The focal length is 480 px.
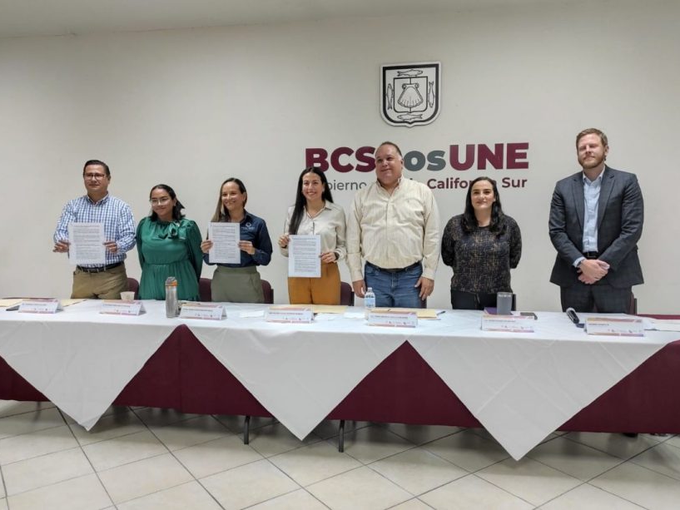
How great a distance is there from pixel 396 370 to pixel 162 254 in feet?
5.38

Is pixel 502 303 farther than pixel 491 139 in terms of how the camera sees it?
No

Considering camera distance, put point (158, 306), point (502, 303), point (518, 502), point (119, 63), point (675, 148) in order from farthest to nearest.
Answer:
point (119, 63)
point (675, 148)
point (158, 306)
point (502, 303)
point (518, 502)

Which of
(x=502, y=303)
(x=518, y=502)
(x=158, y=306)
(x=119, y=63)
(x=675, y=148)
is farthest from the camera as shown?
(x=119, y=63)

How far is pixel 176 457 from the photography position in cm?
236

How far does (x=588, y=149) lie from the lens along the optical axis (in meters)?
2.56

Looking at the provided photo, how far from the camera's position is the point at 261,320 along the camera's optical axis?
2446 millimetres

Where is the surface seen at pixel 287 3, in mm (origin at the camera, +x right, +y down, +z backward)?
(-421, -2024, -3850)

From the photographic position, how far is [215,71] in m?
4.38

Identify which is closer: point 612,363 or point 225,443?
point 612,363

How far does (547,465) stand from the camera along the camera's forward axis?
2.24 meters

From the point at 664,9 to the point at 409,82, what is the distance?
2.00m

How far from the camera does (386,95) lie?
410 cm

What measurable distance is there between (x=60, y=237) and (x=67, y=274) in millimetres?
1937

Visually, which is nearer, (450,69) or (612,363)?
(612,363)

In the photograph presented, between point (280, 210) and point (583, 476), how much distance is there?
316 centimetres

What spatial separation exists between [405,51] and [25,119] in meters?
3.73

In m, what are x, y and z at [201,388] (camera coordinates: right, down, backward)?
(-0.69, 0.67, -2.39)

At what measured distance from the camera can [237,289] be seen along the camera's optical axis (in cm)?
310

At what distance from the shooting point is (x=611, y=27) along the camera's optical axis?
3741 millimetres

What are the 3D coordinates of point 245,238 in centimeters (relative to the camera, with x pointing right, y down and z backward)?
(-60, -11, -303)

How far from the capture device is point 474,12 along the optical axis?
392 centimetres

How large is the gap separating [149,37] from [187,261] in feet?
8.61
